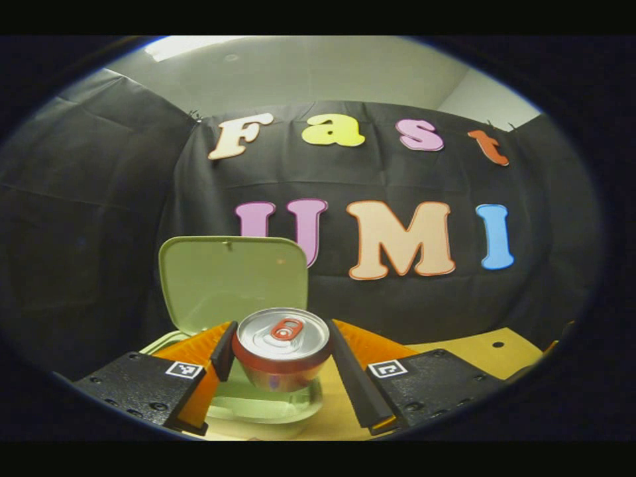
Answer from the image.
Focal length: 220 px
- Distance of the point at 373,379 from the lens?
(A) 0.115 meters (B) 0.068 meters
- B
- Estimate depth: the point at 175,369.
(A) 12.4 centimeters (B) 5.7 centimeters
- B
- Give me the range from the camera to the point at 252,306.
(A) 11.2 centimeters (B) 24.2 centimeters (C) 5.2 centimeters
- B
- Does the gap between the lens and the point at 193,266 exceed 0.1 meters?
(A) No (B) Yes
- B
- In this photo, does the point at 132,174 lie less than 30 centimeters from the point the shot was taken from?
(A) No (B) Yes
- A
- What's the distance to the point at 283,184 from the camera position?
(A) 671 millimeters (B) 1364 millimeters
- A
